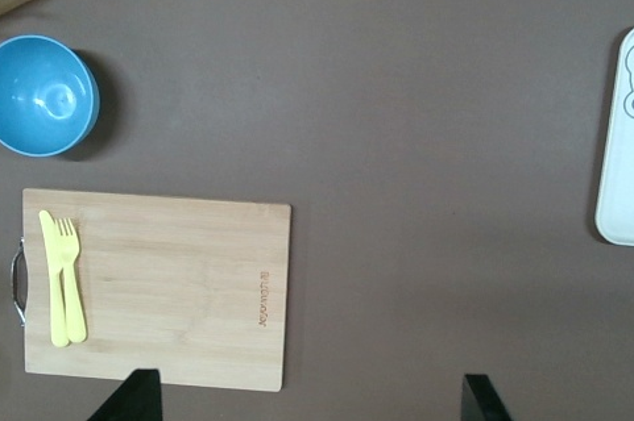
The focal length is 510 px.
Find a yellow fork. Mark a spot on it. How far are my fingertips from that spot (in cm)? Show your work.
Where the fingertips would meet: pixel (312, 402), depth ≈ 16.4 cm
Yellow fork: pixel (69, 242), depth ≈ 62.4 cm
Ahead = object depth - fingertip depth = 62.4 - 16.4 = 46.0 cm
Right of the fingertips ≈ -32.8 cm
Down from the fingertips ≈ -2.1 cm
Distance = √(ahead² + right² + down²) = √(46.0² + (-32.8)² + (-2.1)²) = 56.5 cm
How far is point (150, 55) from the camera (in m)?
0.613
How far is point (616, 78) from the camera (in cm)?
60.8
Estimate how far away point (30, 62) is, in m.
0.586
